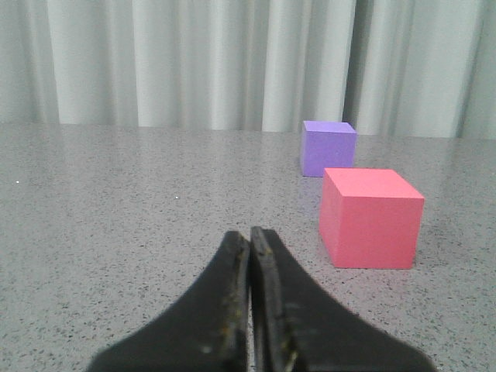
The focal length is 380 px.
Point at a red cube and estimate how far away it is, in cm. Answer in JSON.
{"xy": [370, 208], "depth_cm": 27.3}
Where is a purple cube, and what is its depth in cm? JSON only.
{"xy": [328, 141], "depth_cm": 46.2}
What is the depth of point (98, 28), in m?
0.674
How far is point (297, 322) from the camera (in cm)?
6.8
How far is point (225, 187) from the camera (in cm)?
43.4
